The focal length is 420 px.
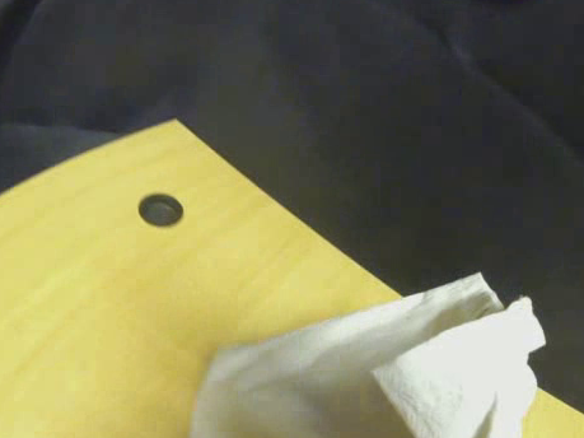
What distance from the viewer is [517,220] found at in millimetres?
359

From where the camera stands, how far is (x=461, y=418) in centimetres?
9.6

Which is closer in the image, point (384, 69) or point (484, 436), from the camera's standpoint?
point (484, 436)

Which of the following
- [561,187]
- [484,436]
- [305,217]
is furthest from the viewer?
[305,217]

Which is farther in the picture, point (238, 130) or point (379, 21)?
point (238, 130)

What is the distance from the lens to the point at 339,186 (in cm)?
48.0

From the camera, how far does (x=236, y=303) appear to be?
453 millimetres

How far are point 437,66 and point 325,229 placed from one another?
0.280 metres

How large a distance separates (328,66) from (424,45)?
0.348 feet

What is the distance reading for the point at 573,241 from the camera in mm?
328

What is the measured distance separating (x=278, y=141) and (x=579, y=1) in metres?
0.369

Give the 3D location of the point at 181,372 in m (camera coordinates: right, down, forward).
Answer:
(-0.120, 0.154, 0.362)

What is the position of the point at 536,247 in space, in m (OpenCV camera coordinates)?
(0.247, 0.031, 0.359)

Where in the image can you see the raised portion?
[461, 386]

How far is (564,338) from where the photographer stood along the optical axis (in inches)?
15.50

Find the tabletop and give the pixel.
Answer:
(50, 335)

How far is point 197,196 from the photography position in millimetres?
562

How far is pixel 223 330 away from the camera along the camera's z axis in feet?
1.378

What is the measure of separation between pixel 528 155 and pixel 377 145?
6.18 inches
